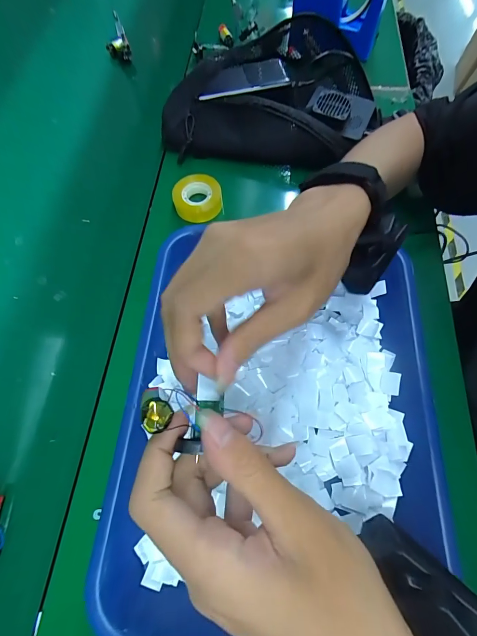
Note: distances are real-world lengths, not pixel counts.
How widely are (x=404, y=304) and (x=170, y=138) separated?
1.156 feet

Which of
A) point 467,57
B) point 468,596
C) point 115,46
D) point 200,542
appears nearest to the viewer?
point 200,542

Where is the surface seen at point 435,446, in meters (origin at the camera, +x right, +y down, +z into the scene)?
(0.155, 0.101, 0.238)

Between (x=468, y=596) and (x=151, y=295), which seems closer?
(x=468, y=596)

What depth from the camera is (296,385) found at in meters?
0.27

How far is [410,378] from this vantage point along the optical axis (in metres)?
0.26

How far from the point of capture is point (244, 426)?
0.17m

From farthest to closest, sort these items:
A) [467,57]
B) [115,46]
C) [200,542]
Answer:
[467,57] → [115,46] → [200,542]

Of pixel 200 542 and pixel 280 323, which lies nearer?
pixel 200 542

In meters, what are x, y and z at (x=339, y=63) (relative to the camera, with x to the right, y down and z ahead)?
(0.128, -0.320, 0.376)

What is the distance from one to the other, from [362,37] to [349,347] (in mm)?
501

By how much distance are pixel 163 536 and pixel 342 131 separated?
414 millimetres

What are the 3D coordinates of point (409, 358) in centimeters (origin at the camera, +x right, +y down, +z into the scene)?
(15.2, 3.7, 26.8)

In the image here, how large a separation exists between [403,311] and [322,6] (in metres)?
0.52

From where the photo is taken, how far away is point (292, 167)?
391 mm

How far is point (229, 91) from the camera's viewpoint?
37.8 centimetres

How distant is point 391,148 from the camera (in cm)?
28.1

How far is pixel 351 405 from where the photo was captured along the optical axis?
0.27 meters

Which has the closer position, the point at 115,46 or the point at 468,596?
the point at 468,596

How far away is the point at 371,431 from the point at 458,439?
0.11 metres

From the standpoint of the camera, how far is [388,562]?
160 mm

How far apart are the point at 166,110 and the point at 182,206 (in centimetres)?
14.7

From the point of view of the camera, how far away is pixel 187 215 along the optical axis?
0.36 m
